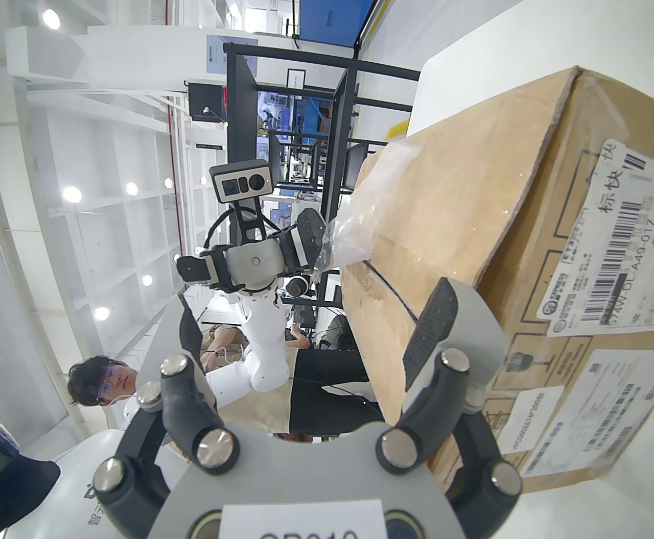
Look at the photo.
A string stretched from the surface at (422, 247) to the closed brown cardboard box at (460, 205) would measure 0.033 m.
Measured in 3D, the distance from the surface at (476, 65) to the surface at (477, 275) is 0.431 m.
Of the surface at (398, 199) and the surface at (477, 275), the shallower in depth is the surface at (477, 275).
